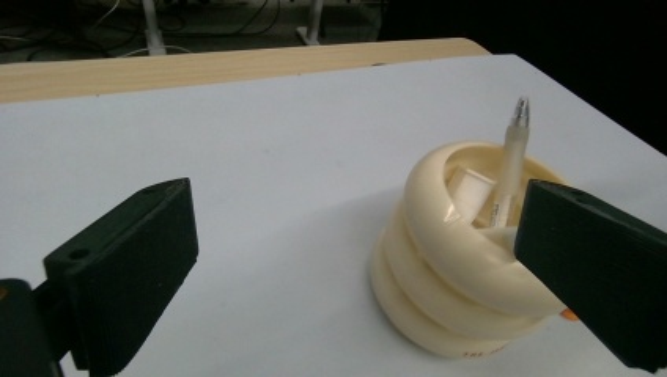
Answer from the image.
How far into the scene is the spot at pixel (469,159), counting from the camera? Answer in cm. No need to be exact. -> 20 centimetres or so.
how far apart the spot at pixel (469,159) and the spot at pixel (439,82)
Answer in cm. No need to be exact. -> Close to 28 centimetres.
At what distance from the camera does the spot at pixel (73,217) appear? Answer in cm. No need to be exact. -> 22 centimetres.
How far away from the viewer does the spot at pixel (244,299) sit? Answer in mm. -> That's 211 millimetres.
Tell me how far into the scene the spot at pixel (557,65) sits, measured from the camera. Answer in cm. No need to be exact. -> The spot at pixel (557,65) sits about 81 centimetres away.
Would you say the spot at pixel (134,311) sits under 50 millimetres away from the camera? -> no
